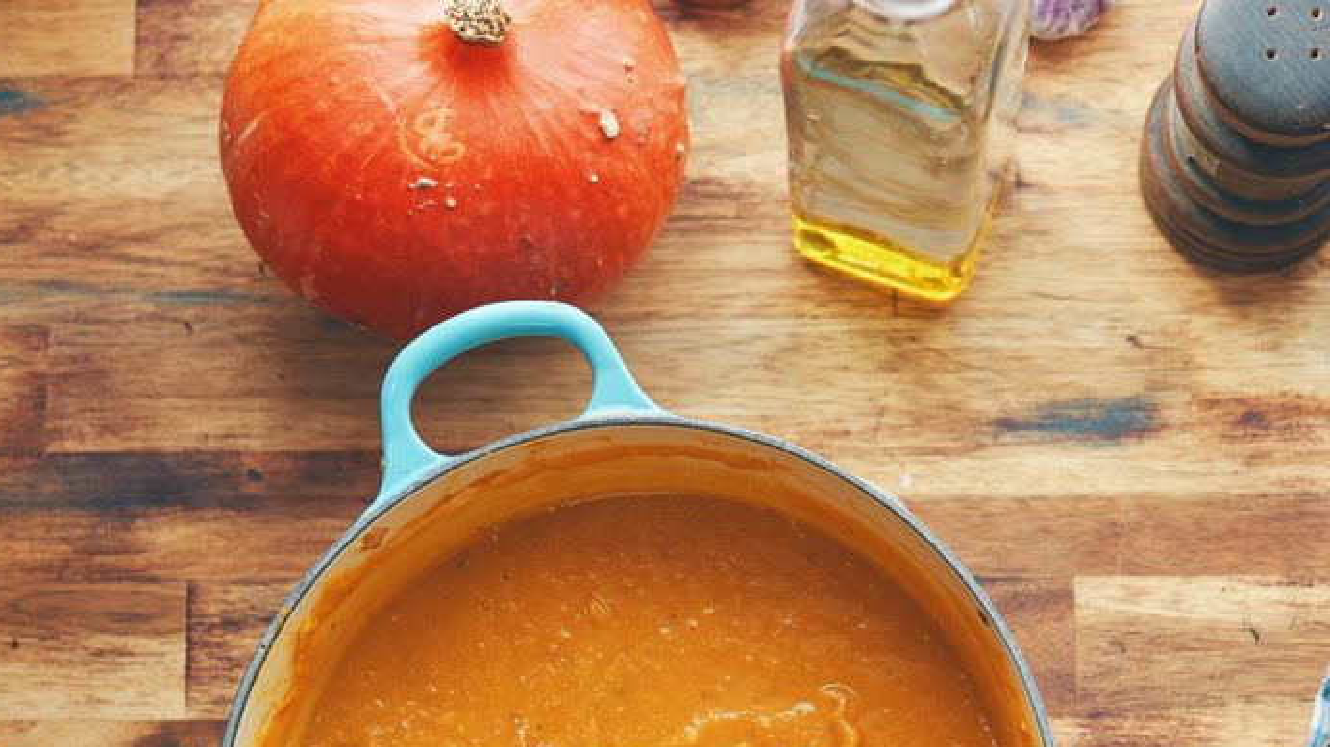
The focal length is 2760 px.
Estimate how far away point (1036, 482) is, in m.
0.847
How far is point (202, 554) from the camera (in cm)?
85.1
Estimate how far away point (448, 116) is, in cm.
78.3
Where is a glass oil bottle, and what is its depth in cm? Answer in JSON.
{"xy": [908, 48], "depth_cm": 75.1}
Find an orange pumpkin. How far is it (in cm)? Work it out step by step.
Pixel: (452, 116)
Opposite edges: (221, 150), (679, 77)
Span in pixels = sqrt((679 - 221)**2 + (150 - 77)**2) = 464 px
Real span ~ 13.3 cm
Distance = focal length * real span / span in pixels = 2760 * 13.3 / 464 = 79.1 cm
